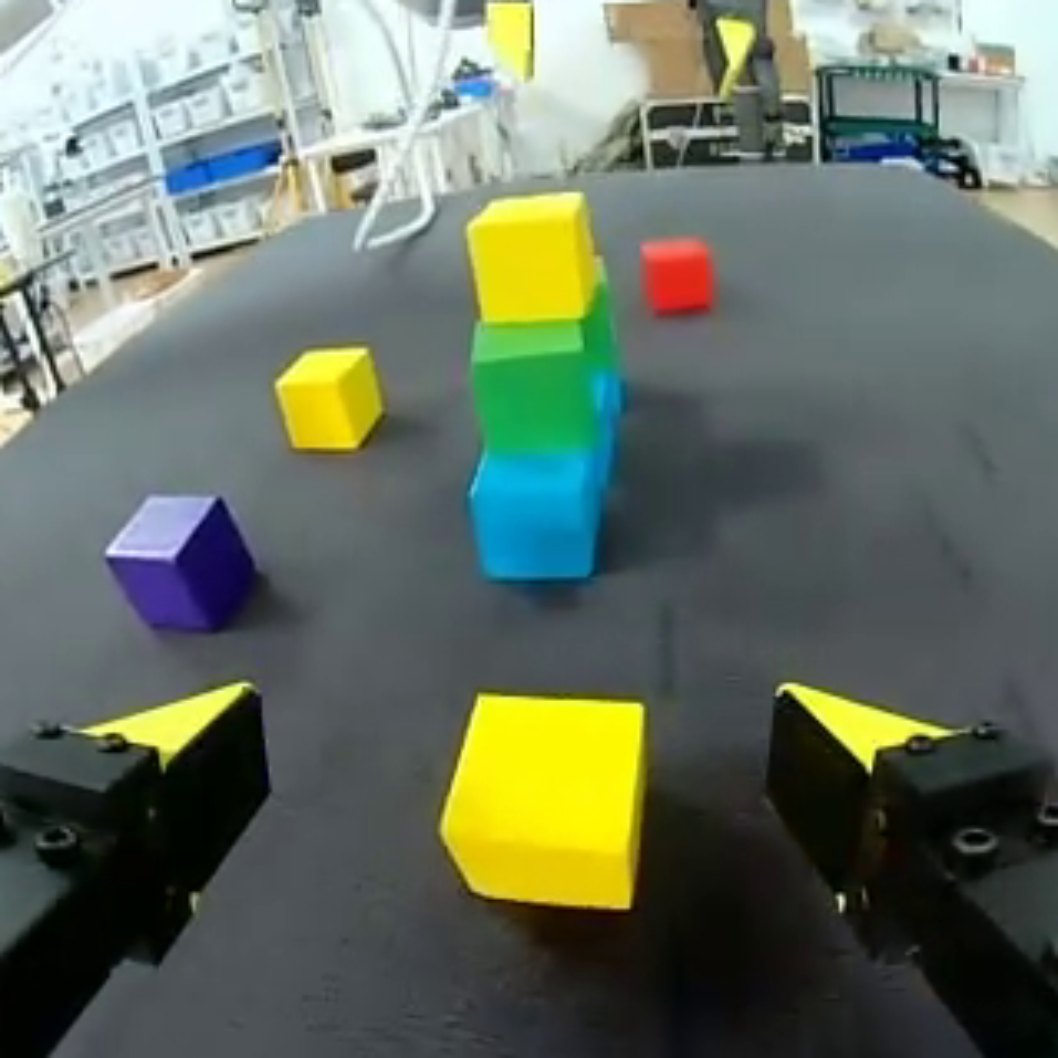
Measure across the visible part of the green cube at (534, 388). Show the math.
Real size ≈ 3.1 cm
Edges: (472, 388), (592, 388)
Size in the image = 592 - 472 = 120 px
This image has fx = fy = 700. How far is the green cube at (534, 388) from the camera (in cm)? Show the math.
Depth = focal length · real size / size in the image = 700 · 3.1 / 120 = 18.1 cm
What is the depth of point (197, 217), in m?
4.340
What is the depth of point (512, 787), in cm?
10.4
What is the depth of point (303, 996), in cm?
9.5
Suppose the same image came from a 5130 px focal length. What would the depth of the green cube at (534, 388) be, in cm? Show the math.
Depth = focal length · real size / size in the image = 5130 · 3.1 / 120 = 132.5 cm
